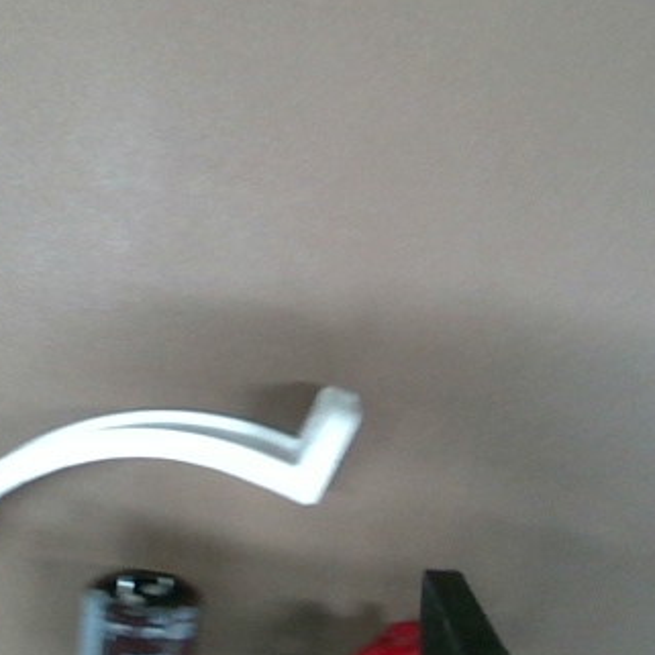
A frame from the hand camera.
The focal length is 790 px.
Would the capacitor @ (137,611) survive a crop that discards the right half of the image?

Yes

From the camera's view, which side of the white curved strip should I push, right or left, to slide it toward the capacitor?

Right

